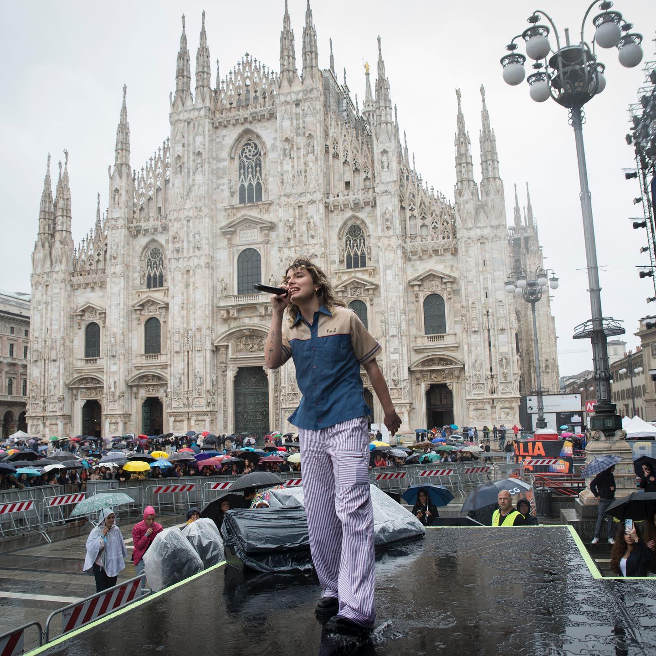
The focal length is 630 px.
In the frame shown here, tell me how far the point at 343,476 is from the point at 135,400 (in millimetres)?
32454

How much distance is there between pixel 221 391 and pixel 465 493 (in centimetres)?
1887

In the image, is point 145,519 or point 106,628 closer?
point 106,628

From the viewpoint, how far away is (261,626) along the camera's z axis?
2676 millimetres

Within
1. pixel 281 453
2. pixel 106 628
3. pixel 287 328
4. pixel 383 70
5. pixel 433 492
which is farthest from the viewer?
pixel 383 70

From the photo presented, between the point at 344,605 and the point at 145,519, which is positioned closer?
the point at 344,605

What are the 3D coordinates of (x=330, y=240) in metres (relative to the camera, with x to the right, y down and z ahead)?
(0.15, -4.41, 31.78)

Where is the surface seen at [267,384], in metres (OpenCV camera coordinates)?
(-3.08, 2.91, 32.00)

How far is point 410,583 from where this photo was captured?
127 inches

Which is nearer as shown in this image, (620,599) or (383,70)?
(620,599)

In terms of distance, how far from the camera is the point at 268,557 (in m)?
3.82

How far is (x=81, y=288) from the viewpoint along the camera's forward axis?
115ft

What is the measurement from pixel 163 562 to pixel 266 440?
21513 mm

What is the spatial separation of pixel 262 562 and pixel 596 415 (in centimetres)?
850

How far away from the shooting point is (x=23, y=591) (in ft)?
26.0

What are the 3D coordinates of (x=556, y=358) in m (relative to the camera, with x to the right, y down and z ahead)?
(14.87, 1.98, 40.69)

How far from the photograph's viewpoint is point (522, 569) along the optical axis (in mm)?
3438

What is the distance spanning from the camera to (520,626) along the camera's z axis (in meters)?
2.47

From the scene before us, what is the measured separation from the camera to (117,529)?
284 inches

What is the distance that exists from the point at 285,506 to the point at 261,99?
106 ft

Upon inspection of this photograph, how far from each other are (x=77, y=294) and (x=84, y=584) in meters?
29.5

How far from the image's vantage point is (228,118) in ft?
111

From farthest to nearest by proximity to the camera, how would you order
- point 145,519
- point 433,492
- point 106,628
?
point 433,492 > point 145,519 > point 106,628
